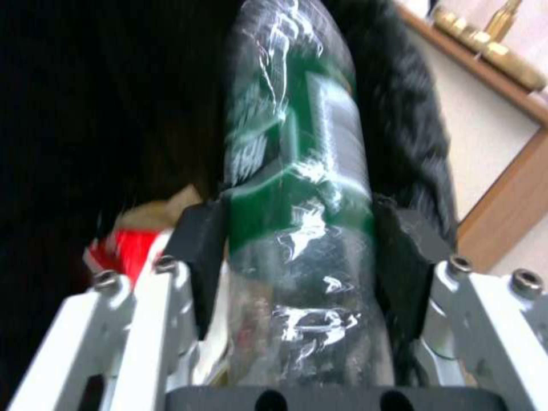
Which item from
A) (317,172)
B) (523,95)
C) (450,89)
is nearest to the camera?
(317,172)

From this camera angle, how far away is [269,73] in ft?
0.42

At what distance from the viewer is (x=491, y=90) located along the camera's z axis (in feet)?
1.44

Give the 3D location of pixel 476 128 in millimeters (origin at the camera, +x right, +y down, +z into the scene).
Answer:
(330, -96, 455)

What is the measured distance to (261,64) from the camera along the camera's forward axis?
5.15 inches

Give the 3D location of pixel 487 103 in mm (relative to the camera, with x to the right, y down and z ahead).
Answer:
(339, -124, 443)

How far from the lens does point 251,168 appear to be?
0.13 m

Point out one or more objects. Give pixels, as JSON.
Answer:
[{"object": "clear plastic bottle", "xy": [297, 188]}]

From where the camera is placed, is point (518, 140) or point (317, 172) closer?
point (317, 172)

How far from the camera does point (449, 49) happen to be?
0.49 meters

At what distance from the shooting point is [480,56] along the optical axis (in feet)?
1.64

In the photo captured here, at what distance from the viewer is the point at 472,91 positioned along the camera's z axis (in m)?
0.46

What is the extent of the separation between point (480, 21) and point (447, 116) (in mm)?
426

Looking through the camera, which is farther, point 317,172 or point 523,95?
point 523,95

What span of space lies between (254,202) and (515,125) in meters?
0.48

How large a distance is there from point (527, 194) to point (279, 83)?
0.59 metres

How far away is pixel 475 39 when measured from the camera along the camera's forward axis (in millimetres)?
501
